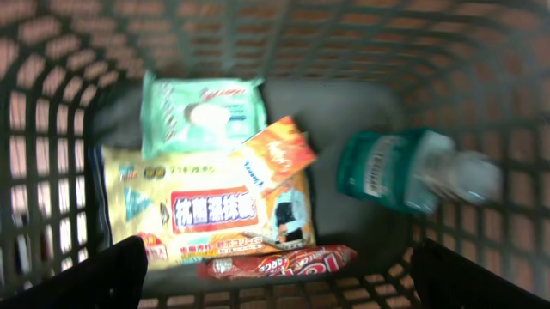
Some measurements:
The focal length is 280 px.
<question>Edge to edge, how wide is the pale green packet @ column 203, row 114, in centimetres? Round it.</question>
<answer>7 centimetres</answer>
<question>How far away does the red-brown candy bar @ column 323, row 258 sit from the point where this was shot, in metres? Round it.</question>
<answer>0.30 metres</answer>
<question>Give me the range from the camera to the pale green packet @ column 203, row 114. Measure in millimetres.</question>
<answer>278 millimetres</answer>
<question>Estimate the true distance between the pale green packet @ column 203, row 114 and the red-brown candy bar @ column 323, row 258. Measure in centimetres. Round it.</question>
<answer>20 centimetres</answer>
